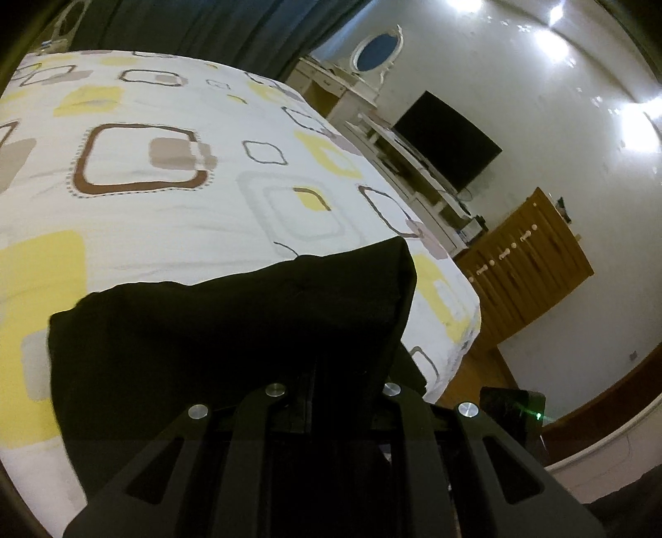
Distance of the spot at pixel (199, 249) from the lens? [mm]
268mm.
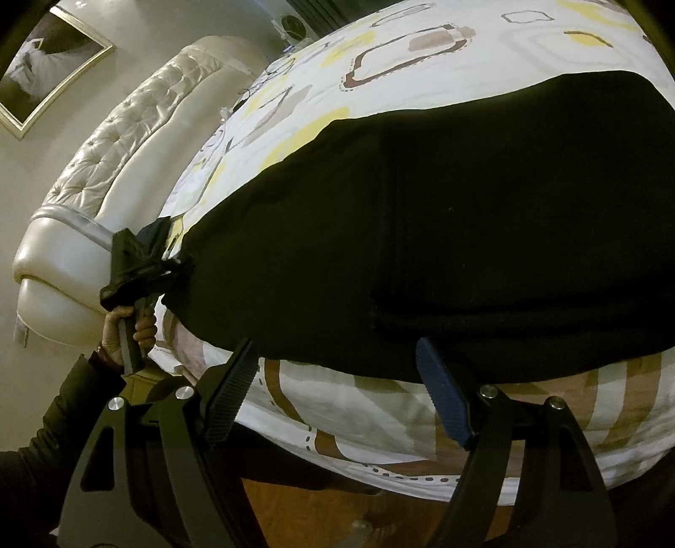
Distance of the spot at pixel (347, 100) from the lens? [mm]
335mm.
